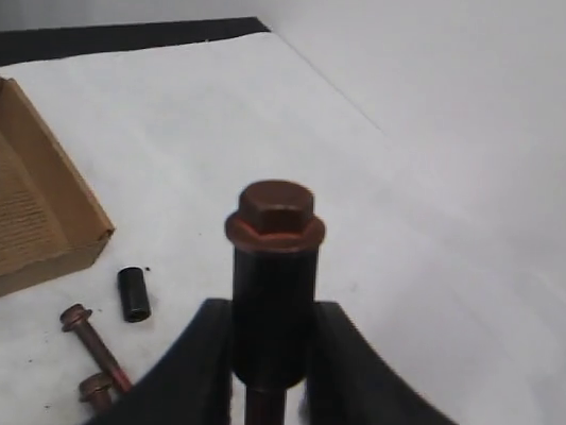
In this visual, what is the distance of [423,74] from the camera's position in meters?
0.680

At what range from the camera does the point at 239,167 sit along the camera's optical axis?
51.8cm

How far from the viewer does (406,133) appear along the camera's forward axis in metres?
0.723

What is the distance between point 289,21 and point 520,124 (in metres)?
0.349

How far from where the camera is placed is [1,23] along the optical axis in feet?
3.908

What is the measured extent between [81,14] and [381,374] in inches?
43.36

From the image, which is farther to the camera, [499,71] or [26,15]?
[26,15]

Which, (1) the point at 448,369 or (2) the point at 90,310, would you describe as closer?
(2) the point at 90,310

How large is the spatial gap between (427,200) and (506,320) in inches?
6.67

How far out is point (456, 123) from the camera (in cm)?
67.9

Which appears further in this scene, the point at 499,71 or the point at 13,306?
the point at 499,71

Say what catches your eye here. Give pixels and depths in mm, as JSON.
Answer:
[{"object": "bolt", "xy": [275, 215], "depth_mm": 105}]

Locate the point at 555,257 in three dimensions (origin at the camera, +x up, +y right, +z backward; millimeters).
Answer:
(-56, 338, -671)

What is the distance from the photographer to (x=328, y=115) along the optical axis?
690 millimetres

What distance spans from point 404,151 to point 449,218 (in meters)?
0.118

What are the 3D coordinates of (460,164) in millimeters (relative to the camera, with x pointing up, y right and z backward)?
(63, 231, -695)

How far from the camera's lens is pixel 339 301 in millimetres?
466

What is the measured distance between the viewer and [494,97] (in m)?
0.641
